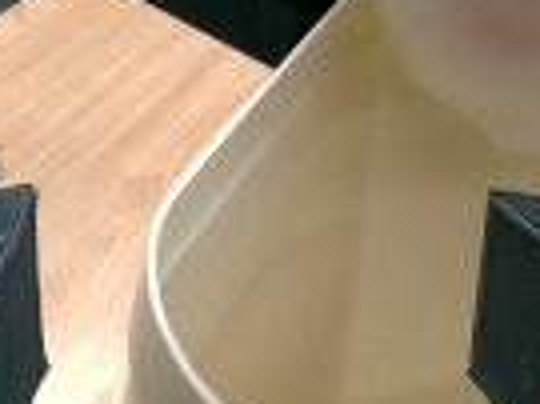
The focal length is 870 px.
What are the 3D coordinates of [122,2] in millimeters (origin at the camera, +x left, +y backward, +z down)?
(123, -710, -165)

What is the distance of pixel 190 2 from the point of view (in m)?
1.64

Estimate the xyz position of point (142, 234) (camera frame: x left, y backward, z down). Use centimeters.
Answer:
(8.1, -54.2, 2.0)

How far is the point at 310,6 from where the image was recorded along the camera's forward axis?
1538 millimetres

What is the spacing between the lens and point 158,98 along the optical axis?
638mm

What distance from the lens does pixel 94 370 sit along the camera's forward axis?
46.4 cm

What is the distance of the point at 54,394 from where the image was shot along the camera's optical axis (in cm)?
44.8

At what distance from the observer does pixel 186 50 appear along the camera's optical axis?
2.260 feet

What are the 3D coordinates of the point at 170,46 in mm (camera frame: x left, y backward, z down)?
(81, -689, -124)

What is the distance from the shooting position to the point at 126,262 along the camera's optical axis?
0.52 meters

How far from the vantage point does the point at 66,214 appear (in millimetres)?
535

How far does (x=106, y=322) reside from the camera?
488 millimetres
